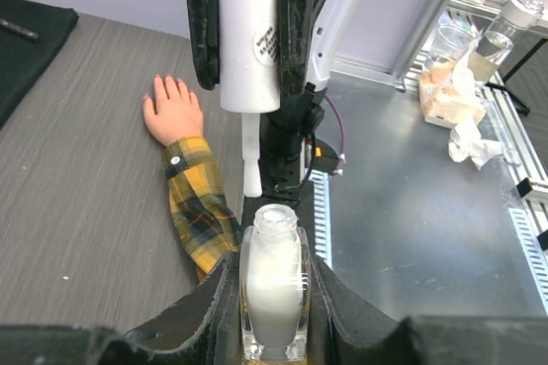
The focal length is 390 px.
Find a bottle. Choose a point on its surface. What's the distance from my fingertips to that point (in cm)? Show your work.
Where the fingertips would meet: at (273, 258), depth ~ 14.9 cm
Bottle: at (523, 10), depth ~ 73.8 cm
Forward = object depth - fingertip depth = 73.8 - 14.9 = 58.9 cm
Right of the fingertips ~ 46.9 cm
Down from the fingertips ~ -40.4 cm
Straight-line distance = sqrt(forward**2 + right**2 + down**2) = sqrt(58.9**2 + 46.9**2 + (-40.4)**2) = 85.4 cm
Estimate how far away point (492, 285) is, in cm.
58.1
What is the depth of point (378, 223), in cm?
59.5
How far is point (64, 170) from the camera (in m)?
0.513
